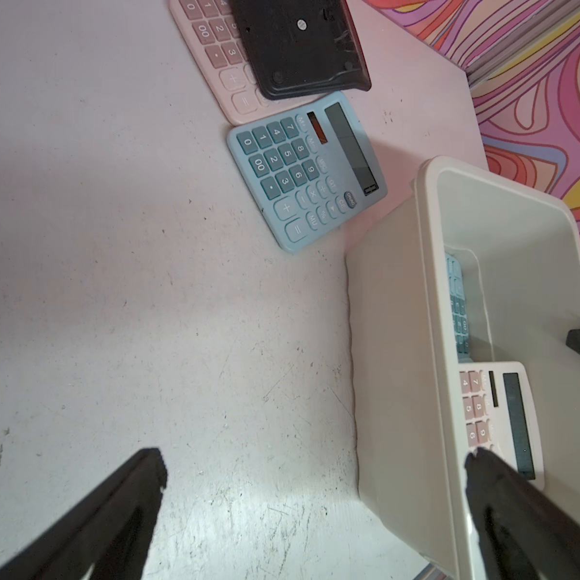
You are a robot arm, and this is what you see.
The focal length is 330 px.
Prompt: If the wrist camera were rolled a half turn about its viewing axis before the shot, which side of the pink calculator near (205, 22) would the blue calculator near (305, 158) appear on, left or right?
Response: left

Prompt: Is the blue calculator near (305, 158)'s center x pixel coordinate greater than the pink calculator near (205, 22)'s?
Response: yes

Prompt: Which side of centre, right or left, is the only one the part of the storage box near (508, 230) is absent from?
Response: left

